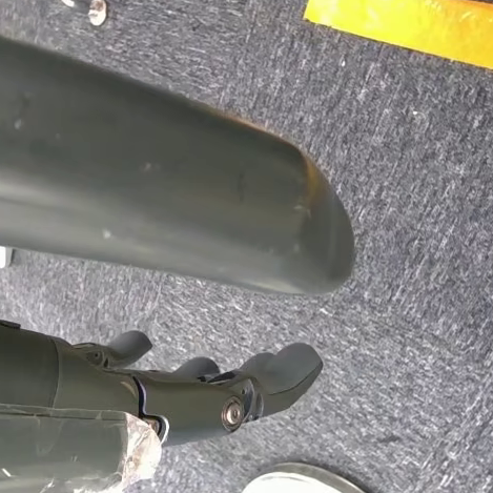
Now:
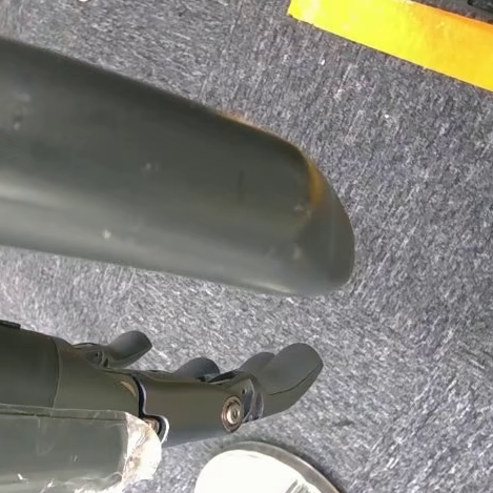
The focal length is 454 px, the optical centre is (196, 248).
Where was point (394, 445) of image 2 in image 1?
[447, 461]
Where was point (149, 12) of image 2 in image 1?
[163, 29]
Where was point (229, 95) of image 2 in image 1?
[248, 104]
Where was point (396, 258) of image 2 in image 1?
[435, 259]
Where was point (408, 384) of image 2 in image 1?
[458, 394]
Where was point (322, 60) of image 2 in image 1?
[342, 61]
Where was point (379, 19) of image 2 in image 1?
[400, 15]
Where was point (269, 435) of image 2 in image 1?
[309, 455]
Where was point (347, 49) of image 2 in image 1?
[368, 49]
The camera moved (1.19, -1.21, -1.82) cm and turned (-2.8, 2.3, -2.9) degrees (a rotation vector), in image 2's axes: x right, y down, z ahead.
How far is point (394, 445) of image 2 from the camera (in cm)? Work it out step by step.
Match in image 1: (447, 461)
Lens distortion: small
With the camera's turn undone = (447, 461) rotated by (2.8, -2.3, 2.9) degrees = (409, 442)
Disparity in x = 409 - 394 = 15 px
Pixels from centre = 409 - 196 = 213 px
Depth = (focal length × move right - pixels from centre × move ahead) / disparity = (454 × 1.19 - 213 × (-1.82)) / 15 = (540.26 - (-387.66)) / 15 = 927.92 / 15 = 61.9 cm
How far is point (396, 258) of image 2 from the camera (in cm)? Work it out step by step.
Match in image 1: (435, 259)
Lens distortion: small
With the camera's turn undone = (435, 259) rotated by (2.8, -2.3, 2.9) degrees = (412, 248)
Disparity in x = 412 - 396 = 16 px
Pixels from centre = 412 - 196 = 216 px
Depth = (focal length × move right - pixels from centre × move ahead) / disparity = (454 × 1.19 - 216 × (-1.82)) / 16 = (540.26 - (-393.12)) / 16 = 933.38 / 16 = 58.3 cm
